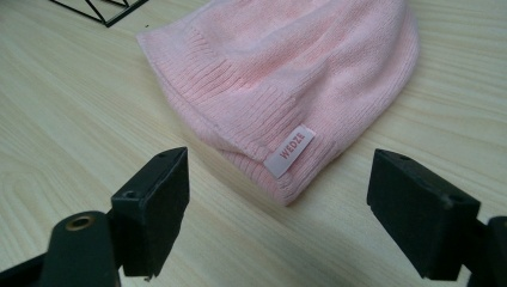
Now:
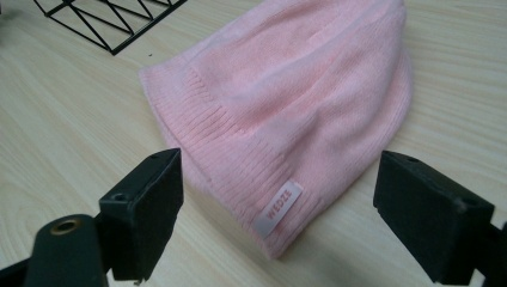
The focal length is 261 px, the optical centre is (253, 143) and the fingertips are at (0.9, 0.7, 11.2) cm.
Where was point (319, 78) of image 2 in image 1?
[327, 29]
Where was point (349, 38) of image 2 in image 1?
out of view
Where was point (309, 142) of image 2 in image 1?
[318, 90]
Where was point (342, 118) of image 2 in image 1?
[352, 67]
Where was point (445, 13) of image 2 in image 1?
out of view
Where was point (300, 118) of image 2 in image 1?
[309, 67]
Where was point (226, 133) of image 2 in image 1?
[231, 87]
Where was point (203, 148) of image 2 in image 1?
[208, 101]
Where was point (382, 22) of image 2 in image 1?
out of view
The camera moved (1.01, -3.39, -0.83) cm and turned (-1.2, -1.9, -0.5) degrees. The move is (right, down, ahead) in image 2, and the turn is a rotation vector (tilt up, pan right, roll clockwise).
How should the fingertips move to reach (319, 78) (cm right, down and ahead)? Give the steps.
Match in image 1: (327, 29)
Lens distortion: small
Without the rotation = (327, 29) rotated by (1.2, 1.9, 0.5) degrees = (338, 22)
Disparity in y = 22 - 78 = -56 px
Pixels from centre = 22 - 143 = -121 px
Depth = (focal length × move down - pixels from centre × move ahead) / disparity = (261 × (-3.39) - (-121) × (-0.83)) / (-56) = (-884.79 - 100.43) / (-56) = -985.22 / (-56) = 17.6 cm
Right of the camera = (x - centre x) × depth / focal length = (319 - 253) × 17.6 / 261 = 4.5 cm
Down from the camera = (y - centre y) × depth / focal length = (78 - 143) × 17.6 / 261 = -4.4 cm
Offset = (right, down, depth) - fingertips = (4.5, -4.4, 17.6) - (0.9, 0.7, 11.2) = (3.6, -5.1, 6.4) cm
Is that point where the fingertips would close? no
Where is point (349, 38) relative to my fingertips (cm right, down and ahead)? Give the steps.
Match in image 1: out of view, so can't triangulate
Depth by eye ≈ 17.8 cm
Right of the camera = (x - centre x) × depth / focal length = (349 - 253) × 17.8 / 261 = 6.5 cm
Down from the camera = (y - centre y) × depth / focal length = (38 - 143) × 17.8 / 261 = -7.2 cm
Offset = (right, down, depth) - fingertips = (6.5, -7.2, 17.8) - (0.9, 0.7, 11.2) = (5.6, -7.9, 6.6) cm
Is that point where the fingertips would close? no
